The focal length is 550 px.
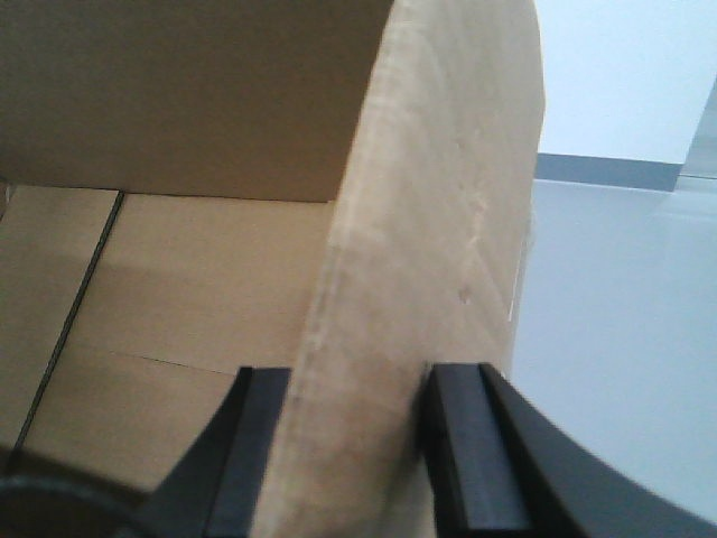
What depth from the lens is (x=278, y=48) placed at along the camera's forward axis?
22.2 centimetres

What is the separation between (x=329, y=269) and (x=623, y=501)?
48 millimetres

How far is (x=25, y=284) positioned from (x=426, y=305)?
0.418m

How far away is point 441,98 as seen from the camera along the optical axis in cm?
11.5

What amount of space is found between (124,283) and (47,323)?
0.228 ft

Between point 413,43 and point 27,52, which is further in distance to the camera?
point 27,52

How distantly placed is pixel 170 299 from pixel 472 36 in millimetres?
305

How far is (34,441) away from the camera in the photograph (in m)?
0.385

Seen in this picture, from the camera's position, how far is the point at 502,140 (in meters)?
0.166

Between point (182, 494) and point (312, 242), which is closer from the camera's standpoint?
point (182, 494)

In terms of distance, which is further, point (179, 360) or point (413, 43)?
point (179, 360)

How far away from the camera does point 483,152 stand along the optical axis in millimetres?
143

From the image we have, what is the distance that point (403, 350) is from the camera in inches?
3.94

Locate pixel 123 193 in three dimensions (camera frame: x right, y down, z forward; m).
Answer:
(-0.163, -0.040, 0.392)

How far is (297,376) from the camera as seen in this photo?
0.080 m

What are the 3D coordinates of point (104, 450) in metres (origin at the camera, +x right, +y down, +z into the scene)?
(-0.163, 0.128, 0.363)

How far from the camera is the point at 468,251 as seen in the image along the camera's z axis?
140 millimetres
